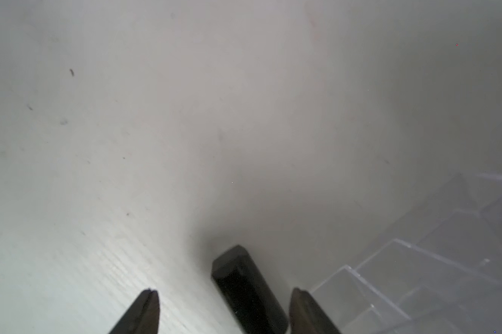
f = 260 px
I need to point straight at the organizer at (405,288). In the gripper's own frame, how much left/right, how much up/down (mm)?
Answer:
Right 90 millimeters and down 21 millimeters.
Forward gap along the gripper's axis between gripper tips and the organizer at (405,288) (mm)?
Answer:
24 millimeters.
